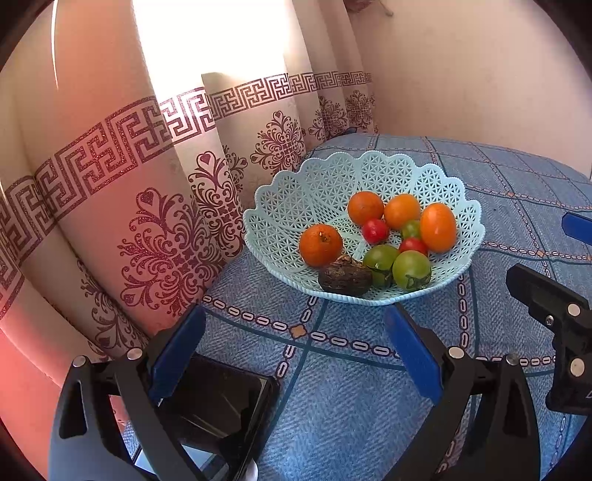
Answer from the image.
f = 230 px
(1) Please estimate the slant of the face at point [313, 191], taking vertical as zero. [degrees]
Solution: Approx. 42 deg.
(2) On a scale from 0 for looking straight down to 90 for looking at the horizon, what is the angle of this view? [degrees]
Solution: Approx. 51 deg.
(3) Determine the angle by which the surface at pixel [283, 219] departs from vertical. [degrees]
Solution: Approx. 45 deg.
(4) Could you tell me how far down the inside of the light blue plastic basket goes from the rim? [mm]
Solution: Approx. 52 mm.
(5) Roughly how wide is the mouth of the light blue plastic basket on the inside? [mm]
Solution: Approx. 206 mm.
